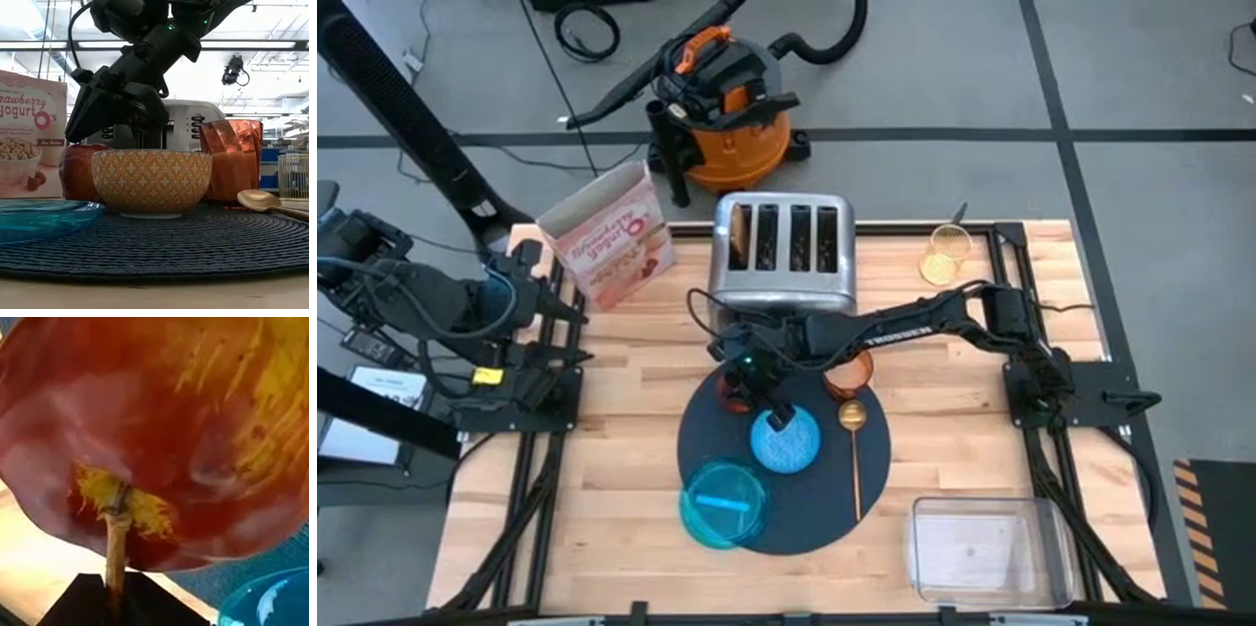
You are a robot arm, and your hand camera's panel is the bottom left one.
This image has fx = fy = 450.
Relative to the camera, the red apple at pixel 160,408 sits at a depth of 80 millimetres.
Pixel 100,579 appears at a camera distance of 96 millimetres.
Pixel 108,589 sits 94 millimetres from the camera.
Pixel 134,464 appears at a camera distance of 83 millimetres.
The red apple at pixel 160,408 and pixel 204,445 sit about 10 millimetres from each other.
